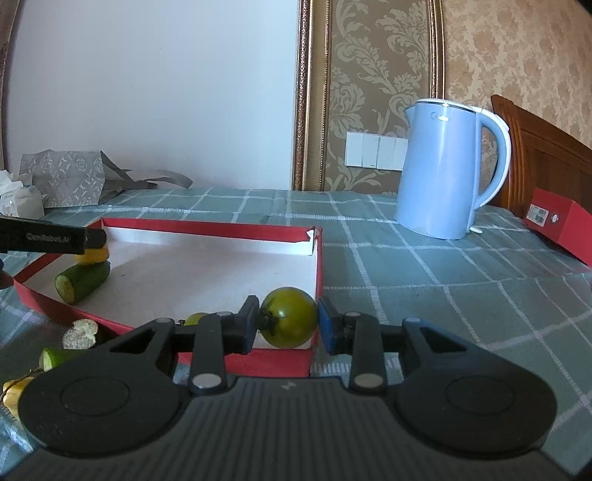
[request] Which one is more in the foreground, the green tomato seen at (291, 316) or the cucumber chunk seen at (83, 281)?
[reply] The green tomato
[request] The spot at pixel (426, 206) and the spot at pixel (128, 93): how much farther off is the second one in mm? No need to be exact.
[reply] 244 millimetres
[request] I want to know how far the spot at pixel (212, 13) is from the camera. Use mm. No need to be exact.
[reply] 580 millimetres
